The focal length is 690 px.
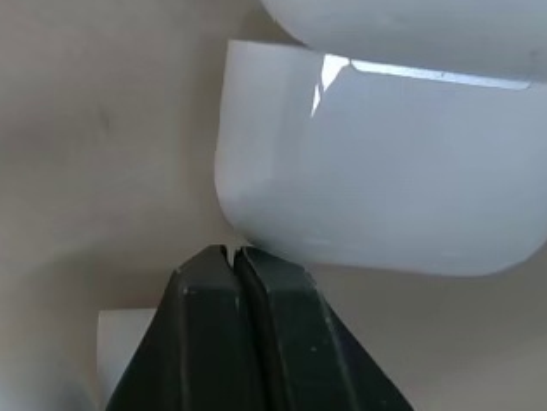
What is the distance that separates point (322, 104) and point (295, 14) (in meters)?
0.011

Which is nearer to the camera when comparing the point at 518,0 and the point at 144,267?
the point at 518,0

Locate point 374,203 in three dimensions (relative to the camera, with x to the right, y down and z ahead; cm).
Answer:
(1.2, 0.0, 8.6)

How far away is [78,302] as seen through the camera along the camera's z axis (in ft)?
0.337

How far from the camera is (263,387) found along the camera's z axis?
0.221 ft

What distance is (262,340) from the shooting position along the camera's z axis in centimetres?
7.2

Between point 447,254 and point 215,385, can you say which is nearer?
point 215,385

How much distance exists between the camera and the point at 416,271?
0.093m

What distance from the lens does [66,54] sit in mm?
91

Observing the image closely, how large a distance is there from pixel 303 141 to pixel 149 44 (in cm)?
2.6

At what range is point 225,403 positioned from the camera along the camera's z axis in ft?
0.208

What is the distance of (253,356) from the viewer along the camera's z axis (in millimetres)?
69

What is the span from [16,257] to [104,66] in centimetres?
3.2

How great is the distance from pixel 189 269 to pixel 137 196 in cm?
2.1

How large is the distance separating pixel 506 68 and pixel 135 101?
47 millimetres

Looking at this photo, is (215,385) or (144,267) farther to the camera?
(144,267)

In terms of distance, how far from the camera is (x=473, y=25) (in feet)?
0.247

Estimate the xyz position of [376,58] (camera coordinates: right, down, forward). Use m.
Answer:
(0.011, -0.016, 0.079)

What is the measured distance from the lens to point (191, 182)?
9.9 cm

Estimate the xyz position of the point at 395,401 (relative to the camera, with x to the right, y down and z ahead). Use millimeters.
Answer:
(12, 19, 68)

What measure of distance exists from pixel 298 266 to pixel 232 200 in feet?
0.042
